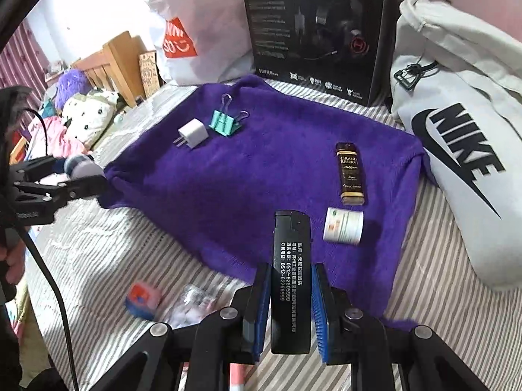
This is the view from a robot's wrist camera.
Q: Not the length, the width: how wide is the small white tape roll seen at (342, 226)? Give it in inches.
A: 1.3 in.
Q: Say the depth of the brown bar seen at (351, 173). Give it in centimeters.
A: 23.0 cm.
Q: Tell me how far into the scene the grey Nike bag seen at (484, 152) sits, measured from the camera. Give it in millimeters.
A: 142 mm.
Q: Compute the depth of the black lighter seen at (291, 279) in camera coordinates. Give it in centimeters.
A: 11.4 cm.
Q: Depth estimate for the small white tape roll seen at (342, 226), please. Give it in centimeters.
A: 18.6 cm.
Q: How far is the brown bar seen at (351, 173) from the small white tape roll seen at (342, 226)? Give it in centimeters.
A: 7.1 cm.
